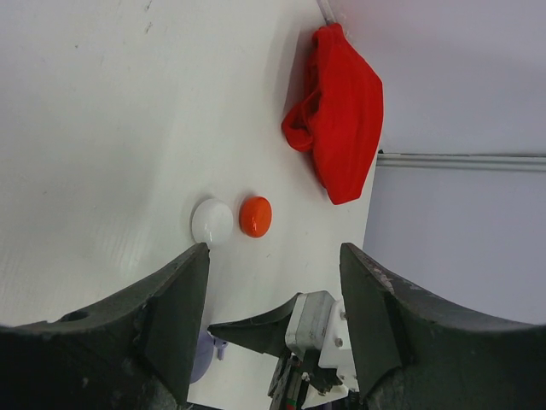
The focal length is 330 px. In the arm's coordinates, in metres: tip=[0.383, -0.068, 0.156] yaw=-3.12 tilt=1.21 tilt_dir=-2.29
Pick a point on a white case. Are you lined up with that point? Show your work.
White case: at (212, 220)
Where the gripper would land if lowered vertically: (81, 222)
Error right in the image ~ 0.113 m
Error up in the image ~ -0.014 m
Image right, in the arm's axes = (cos(yaw), sin(yaw)) = (cos(-3.12), sin(-3.12)) = (-1.000, -0.022)
Image up, in the arm's axes = (-sin(yaw), cos(yaw)) = (0.022, -1.000)
Move = error right * image right + error up * image up = 0.113 * (-1.000, -0.022) + (-0.014) * (0.022, -1.000) = (-0.113, 0.012) m
Goal = tip + move = (0.383, -0.068) + (-0.113, 0.012) = (0.270, -0.056) m
Length of the move = sqrt((-0.113)**2 + 0.012**2) = 0.114 m
Lined up (within 0.02 m)? 0.114 >= 0.02, so no
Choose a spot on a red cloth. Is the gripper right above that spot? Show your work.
Red cloth: at (337, 112)
Where the gripper would land if lowered vertically: (81, 222)
Error right in the image ~ 0.311 m
Error up in the image ~ 0.106 m
Image right, in the arm's axes = (cos(yaw), sin(yaw)) = (cos(-3.12), sin(-3.12)) = (-1.000, -0.022)
Image up, in the arm's axes = (-sin(yaw), cos(yaw)) = (0.022, -1.000)
Move = error right * image right + error up * image up = 0.311 * (-1.000, -0.022) + 0.106 * (0.022, -1.000) = (-0.309, -0.113) m
Goal = tip + move = (0.383, -0.068) + (-0.309, -0.113) = (0.074, -0.181) m
Length of the move = sqrt((-0.309)**2 + (-0.113)**2) = 0.329 m
Lined up (within 0.02 m)? 0.329 >= 0.02, so no
